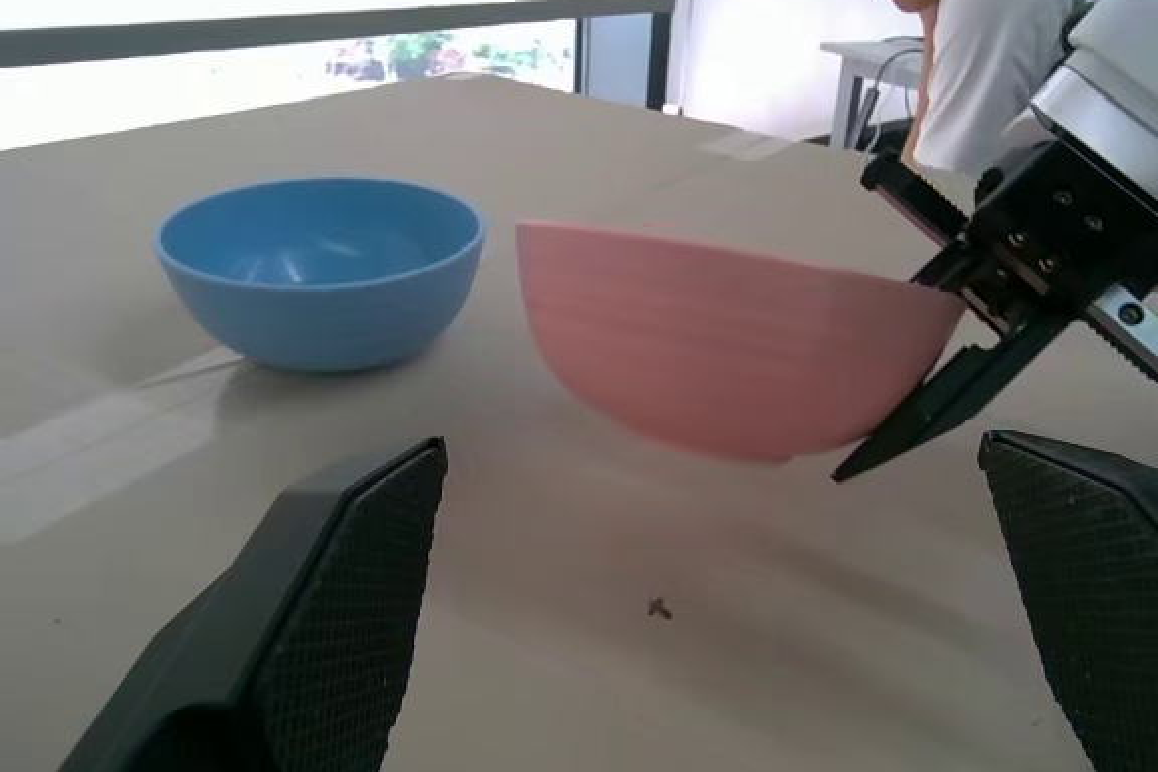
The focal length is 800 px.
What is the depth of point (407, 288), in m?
0.309
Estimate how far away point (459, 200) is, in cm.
36.8
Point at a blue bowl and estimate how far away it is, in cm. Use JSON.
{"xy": [322, 268], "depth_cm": 39.8}
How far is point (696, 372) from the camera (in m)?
0.203
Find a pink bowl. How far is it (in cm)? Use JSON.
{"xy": [724, 338], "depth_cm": 19.4}
